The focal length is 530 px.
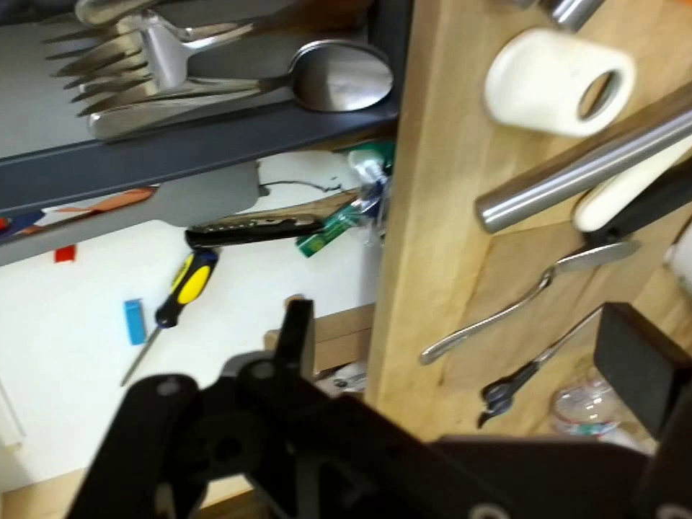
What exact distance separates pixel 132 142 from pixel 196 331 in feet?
0.770

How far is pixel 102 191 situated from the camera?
1.218 feet

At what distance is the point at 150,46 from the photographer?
353 millimetres

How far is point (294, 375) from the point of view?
0.373 feet

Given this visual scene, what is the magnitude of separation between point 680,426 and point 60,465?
26.80 inches

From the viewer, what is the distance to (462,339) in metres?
0.421

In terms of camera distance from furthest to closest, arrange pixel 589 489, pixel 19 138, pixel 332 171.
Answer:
pixel 332 171
pixel 19 138
pixel 589 489

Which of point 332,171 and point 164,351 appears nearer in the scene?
point 332,171

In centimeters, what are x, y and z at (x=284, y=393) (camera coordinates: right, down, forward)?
(-1.2, 2.7, 10.7)

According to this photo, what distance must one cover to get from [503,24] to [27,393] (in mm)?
535

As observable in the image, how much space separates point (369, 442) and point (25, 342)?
1.644 ft

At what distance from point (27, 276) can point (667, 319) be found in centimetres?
64.9

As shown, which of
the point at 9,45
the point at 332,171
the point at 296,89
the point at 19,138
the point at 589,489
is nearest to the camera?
the point at 589,489

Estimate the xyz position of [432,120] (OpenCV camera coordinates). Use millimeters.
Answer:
(45, -72, 274)

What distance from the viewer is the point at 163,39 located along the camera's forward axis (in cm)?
35.4

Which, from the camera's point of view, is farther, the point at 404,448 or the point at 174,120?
the point at 174,120

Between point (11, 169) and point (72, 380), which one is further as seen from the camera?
point (72, 380)

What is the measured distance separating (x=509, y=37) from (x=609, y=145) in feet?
0.336

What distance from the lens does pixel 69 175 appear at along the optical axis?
37.1cm

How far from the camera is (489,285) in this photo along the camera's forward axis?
392mm

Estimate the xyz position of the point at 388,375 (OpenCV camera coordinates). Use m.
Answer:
(0.034, 0.090, 0.411)

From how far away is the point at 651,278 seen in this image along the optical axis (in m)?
0.505

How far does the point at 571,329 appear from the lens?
49.8cm
